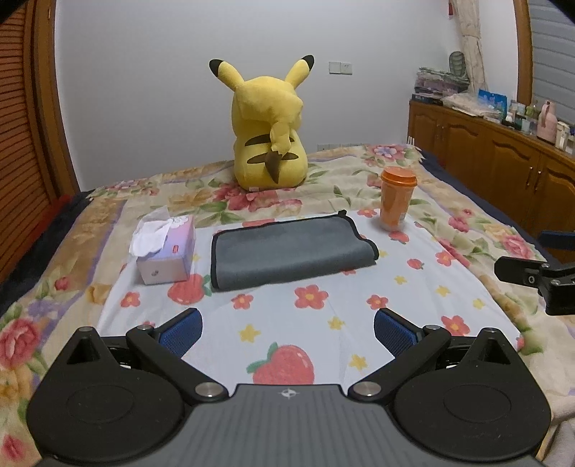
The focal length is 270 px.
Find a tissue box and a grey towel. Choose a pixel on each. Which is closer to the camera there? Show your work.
Tissue box: pixel (168, 265), depth ≈ 42.9 cm
Grey towel: pixel (290, 250), depth ≈ 50.6 cm
Compare the depths: 42.9 < 50.6
Closer to the camera: tissue box
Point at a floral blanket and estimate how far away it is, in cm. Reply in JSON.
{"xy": [68, 297], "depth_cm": 40.1}
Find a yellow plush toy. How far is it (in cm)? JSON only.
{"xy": [266, 104], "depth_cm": 66.2}
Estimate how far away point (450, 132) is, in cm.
139.8
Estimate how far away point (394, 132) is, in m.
1.849
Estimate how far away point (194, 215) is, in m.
0.700
